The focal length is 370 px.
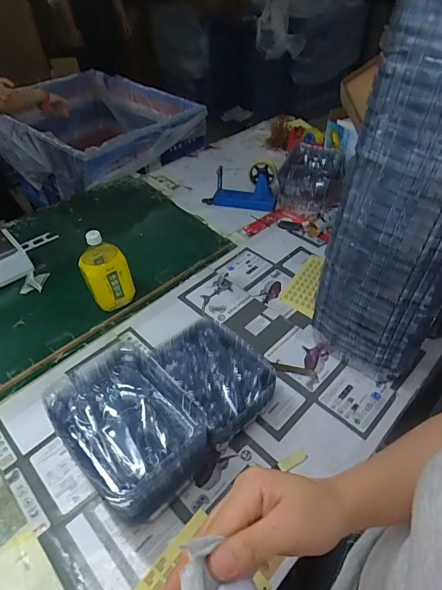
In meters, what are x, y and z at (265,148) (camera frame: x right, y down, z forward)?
(0.180, -0.588, 1.470)

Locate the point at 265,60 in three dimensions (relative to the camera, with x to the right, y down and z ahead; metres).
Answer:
(0.291, -1.540, 2.403)

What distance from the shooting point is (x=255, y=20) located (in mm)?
2124

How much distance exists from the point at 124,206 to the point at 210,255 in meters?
0.389

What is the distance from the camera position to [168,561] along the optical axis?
1.634 ft

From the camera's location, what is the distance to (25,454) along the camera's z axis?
65.3 cm

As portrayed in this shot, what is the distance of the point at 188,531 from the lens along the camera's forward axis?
1.722 feet

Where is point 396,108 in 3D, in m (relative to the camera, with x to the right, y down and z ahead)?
(0.215, -0.228, 0.449)

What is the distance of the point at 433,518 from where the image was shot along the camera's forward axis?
0.724 ft

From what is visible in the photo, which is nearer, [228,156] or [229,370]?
[229,370]

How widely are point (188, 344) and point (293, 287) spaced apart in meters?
0.336

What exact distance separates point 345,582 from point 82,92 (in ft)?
6.458

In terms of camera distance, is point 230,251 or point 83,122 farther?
point 83,122

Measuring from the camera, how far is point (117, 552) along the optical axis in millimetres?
551

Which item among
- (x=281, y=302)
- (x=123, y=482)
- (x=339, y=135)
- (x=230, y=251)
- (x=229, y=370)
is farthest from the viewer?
(x=339, y=135)

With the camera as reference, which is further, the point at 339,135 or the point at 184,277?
the point at 339,135

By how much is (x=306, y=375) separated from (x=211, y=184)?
2.562 ft

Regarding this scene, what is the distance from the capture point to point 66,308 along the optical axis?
2.908 ft

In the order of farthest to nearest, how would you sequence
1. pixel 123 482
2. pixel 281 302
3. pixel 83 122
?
1. pixel 83 122
2. pixel 281 302
3. pixel 123 482

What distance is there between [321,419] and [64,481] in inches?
18.39

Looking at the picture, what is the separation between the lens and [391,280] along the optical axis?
0.574 metres

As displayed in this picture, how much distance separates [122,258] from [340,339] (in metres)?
0.507

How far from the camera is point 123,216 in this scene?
1172 mm
